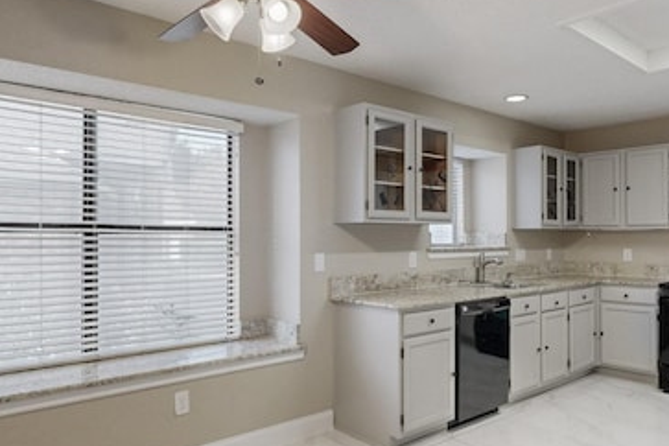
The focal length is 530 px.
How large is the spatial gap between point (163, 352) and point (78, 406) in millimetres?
666

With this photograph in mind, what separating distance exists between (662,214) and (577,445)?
2.43 meters

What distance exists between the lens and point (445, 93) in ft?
13.5

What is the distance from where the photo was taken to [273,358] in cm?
330

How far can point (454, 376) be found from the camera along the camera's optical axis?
342cm

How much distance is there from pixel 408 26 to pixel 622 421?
299 centimetres

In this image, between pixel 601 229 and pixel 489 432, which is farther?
pixel 601 229

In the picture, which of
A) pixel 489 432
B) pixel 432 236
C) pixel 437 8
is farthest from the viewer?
pixel 432 236

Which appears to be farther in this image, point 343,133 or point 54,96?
point 343,133

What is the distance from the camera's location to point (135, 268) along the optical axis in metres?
3.25

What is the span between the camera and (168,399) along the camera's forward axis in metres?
2.92

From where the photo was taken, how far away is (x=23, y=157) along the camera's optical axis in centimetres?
290

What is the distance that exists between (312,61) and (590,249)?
358 cm

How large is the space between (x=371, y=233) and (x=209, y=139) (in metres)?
1.27

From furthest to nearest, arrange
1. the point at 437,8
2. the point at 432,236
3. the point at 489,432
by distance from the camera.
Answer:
the point at 432,236 → the point at 489,432 → the point at 437,8

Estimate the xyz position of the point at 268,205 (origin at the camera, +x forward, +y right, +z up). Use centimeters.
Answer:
(372, -44, 12)

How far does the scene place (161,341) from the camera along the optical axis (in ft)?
10.9

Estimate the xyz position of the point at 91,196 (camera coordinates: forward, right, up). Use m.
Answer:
(3.12, -1.35, 0.15)

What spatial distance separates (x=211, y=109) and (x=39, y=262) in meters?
1.27

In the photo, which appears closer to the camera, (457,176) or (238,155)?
(238,155)

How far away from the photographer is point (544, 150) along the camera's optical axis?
188 inches

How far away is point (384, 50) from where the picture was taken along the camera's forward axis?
127 inches

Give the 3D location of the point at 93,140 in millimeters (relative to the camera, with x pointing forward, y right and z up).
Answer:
(3121, -1336, 458)
